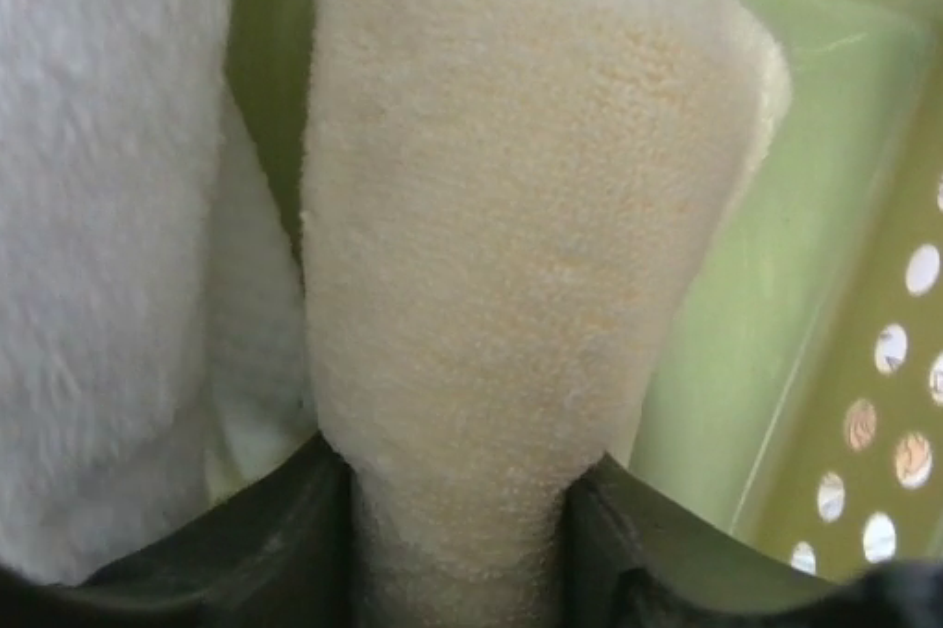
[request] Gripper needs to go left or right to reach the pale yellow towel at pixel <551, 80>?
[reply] right
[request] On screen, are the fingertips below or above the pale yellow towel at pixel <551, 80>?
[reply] below
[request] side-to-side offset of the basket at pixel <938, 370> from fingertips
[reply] right by 82 mm
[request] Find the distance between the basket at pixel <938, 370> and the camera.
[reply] 135 mm
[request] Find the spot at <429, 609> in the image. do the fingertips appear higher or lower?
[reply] higher
